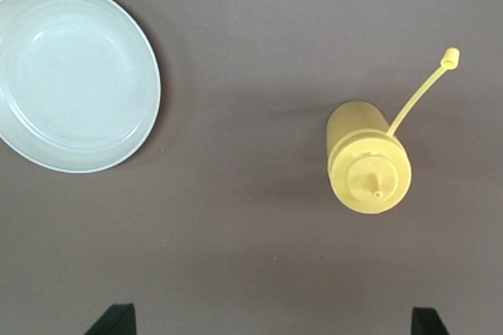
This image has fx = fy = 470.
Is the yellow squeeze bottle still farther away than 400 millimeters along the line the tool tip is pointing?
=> No
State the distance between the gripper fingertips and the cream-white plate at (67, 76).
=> 440 millimeters
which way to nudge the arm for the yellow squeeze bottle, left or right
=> Right
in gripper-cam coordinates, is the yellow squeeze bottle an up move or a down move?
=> Up
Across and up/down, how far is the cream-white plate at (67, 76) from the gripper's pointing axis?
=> Left by 245 millimeters; up by 97 millimeters
